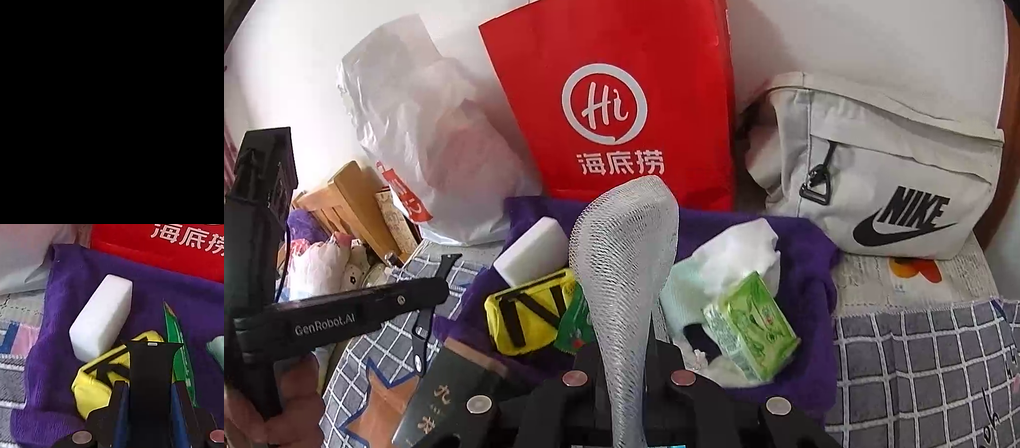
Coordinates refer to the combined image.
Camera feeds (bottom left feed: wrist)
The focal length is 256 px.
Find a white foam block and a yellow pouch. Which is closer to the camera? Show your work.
White foam block: pixel (102, 322), depth: about 22.5 cm
Yellow pouch: pixel (97, 388), depth: about 19.5 cm
Depths: 19.5 < 22.5
Closer to the camera: yellow pouch
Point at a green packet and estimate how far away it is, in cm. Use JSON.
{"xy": [182, 363], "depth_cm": 24.6}
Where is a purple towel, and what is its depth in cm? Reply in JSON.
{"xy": [194, 293], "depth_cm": 32.7}
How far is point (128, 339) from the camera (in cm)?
27.9
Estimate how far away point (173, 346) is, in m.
0.136
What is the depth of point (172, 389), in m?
0.122
